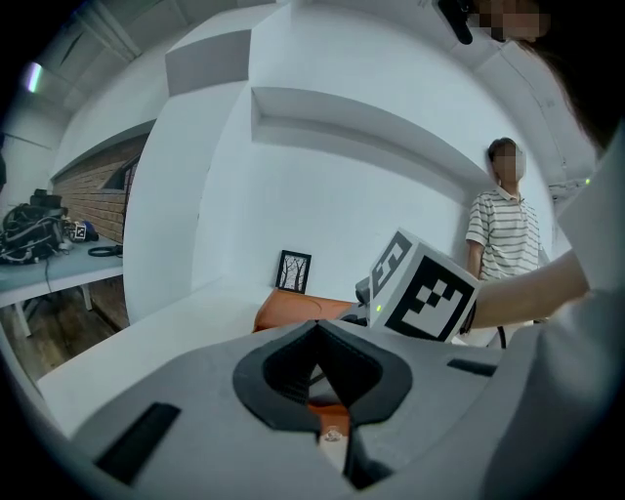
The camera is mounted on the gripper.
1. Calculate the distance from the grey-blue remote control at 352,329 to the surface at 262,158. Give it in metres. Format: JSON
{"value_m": null}
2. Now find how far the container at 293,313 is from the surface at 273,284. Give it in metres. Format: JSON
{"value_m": 0.319}
